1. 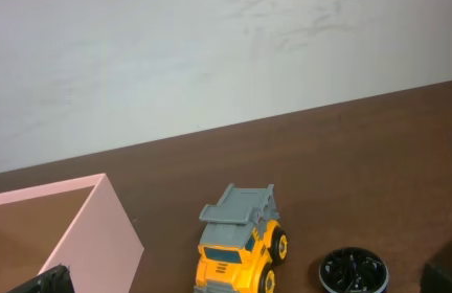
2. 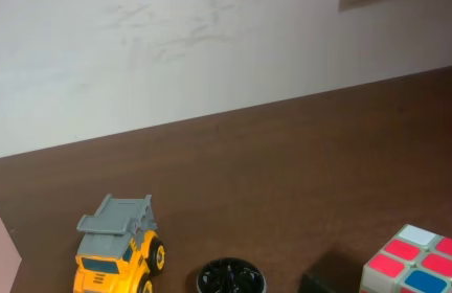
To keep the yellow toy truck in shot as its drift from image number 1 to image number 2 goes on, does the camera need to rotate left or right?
Left

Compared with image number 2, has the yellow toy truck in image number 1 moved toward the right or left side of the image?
Right

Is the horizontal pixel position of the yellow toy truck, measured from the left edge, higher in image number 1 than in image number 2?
Yes

